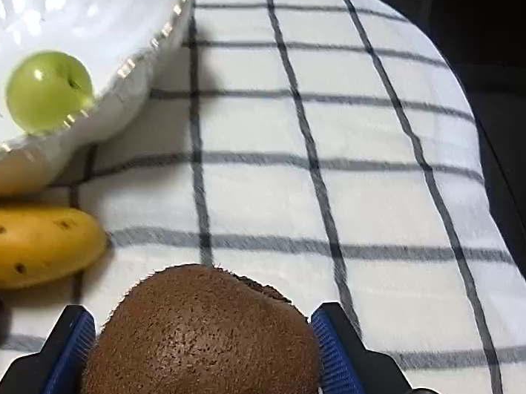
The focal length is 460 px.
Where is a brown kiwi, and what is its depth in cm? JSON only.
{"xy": [200, 375], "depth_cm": 8.4}
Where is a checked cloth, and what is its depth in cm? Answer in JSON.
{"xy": [303, 148], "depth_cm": 24.5}
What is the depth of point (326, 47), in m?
0.299
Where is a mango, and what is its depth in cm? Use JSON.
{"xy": [7, 245], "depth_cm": 17.5}
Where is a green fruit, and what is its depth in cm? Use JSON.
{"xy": [47, 87], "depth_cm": 22.4}
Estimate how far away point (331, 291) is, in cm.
19.3
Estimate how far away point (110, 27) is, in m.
0.317
